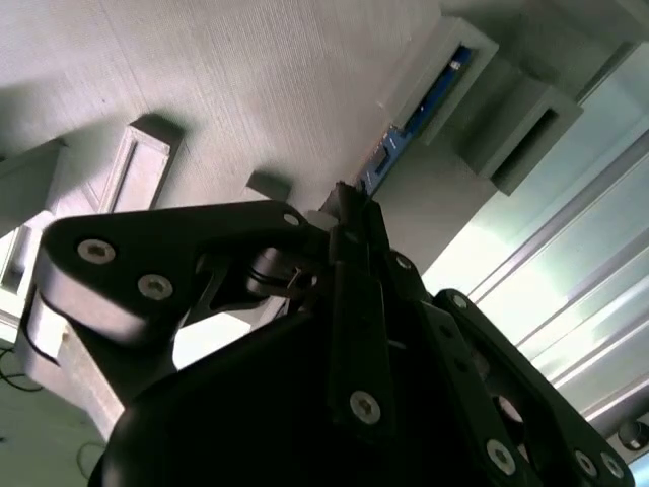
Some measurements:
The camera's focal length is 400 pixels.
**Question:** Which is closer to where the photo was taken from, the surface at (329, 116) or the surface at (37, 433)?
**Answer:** the surface at (329, 116)

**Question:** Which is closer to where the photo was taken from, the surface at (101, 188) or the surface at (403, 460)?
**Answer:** the surface at (403, 460)

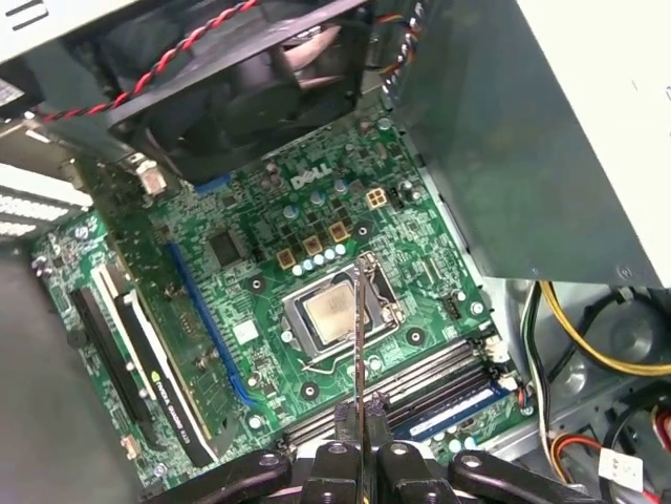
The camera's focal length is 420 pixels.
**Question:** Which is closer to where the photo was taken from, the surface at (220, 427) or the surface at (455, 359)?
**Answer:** the surface at (220, 427)

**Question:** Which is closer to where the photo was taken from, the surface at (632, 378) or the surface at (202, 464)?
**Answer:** the surface at (202, 464)

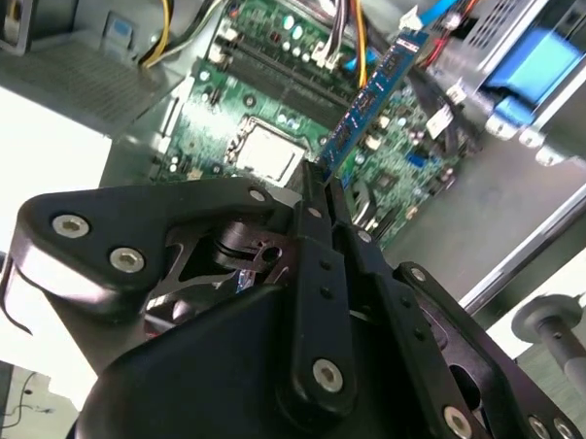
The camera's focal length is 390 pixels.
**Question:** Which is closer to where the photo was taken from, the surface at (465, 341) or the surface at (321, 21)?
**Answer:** the surface at (465, 341)

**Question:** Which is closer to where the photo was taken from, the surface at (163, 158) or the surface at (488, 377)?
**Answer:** the surface at (488, 377)

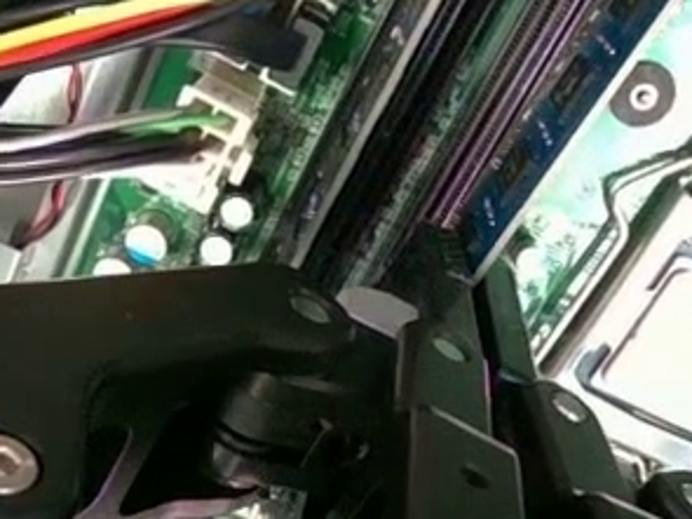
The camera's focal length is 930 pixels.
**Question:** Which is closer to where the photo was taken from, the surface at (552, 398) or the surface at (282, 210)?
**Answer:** the surface at (552, 398)

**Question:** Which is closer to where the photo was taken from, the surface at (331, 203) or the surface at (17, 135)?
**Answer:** the surface at (17, 135)

